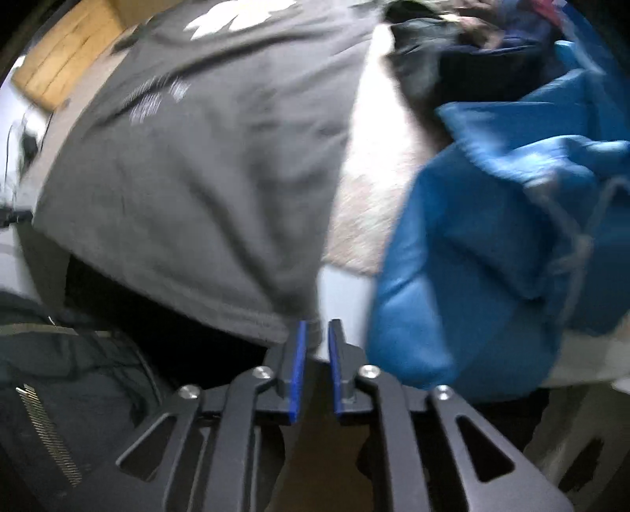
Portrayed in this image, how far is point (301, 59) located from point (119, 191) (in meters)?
0.275

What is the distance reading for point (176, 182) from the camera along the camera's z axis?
20.7 centimetres

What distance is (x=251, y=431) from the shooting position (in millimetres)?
56

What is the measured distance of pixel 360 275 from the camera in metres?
0.195

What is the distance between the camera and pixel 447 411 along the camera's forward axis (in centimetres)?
6.1

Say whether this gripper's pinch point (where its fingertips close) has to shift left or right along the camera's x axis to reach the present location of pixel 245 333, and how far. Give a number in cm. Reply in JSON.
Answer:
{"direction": "left", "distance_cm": 5.5}

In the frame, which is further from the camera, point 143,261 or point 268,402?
point 143,261

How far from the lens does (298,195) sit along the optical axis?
202 mm

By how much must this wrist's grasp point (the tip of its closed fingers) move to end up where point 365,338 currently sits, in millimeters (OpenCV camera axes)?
(41, 27, 60)

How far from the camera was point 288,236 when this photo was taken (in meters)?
0.195

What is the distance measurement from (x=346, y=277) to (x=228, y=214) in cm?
11.5

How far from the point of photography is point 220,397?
0.241 ft

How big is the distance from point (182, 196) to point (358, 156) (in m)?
0.174

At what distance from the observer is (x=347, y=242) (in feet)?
0.656

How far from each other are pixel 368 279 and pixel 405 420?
142 mm

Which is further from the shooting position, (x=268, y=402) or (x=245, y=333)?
(x=245, y=333)

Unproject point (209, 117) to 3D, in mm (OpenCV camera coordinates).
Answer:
(-120, -164, 222)

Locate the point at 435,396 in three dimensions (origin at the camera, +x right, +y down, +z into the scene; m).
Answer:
(0.043, 0.048, 0.070)

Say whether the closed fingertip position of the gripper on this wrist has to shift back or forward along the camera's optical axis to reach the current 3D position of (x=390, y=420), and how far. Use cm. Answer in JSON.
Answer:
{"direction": "back", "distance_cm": 7.1}

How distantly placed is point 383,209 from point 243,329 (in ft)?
0.507

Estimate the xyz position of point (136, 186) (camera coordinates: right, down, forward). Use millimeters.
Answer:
(-199, -83, 208)

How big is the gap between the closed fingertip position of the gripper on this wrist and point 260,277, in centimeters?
7.9

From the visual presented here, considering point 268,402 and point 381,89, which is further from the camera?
point 381,89

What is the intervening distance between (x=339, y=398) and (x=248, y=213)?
0.166 metres

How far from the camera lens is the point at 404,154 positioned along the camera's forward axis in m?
0.212
